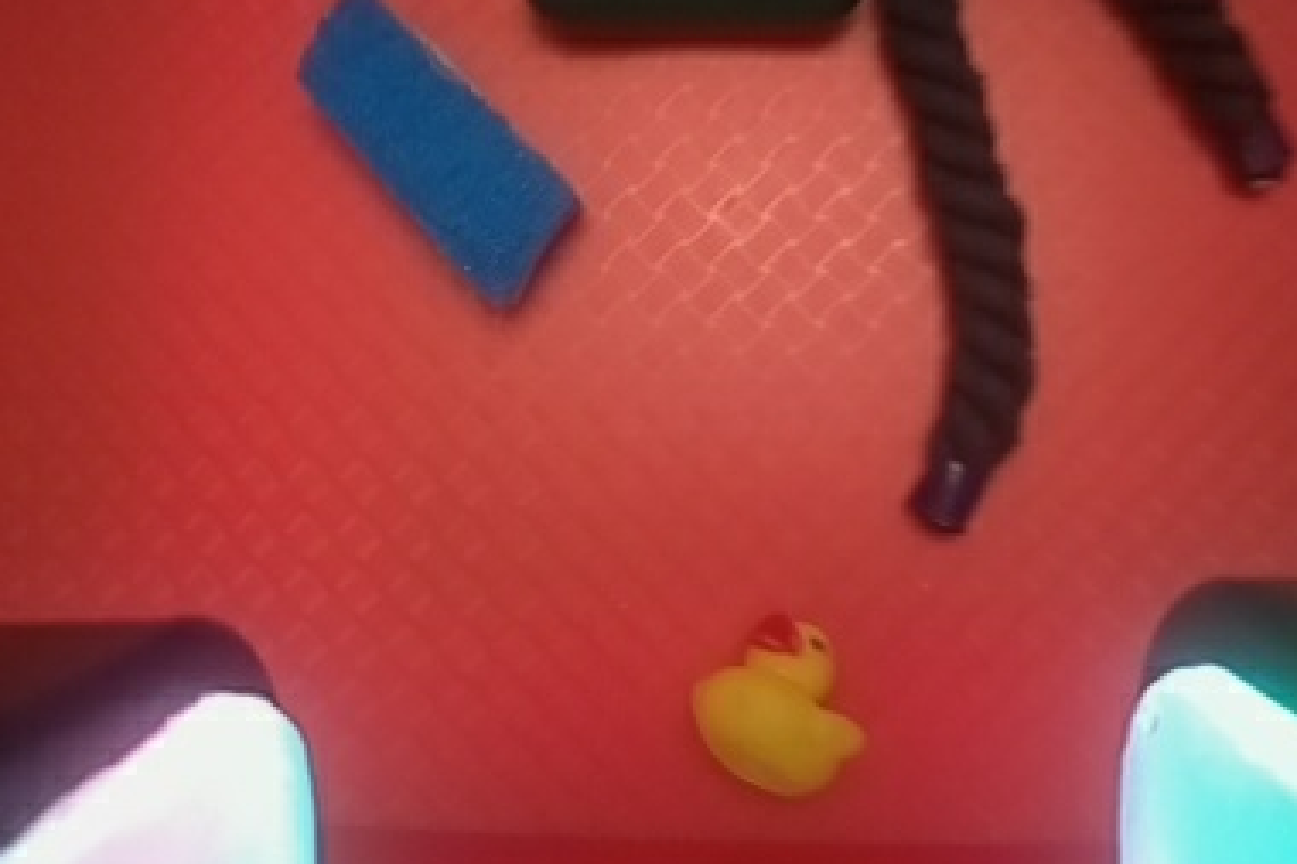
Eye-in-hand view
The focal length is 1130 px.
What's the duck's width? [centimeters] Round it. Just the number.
3
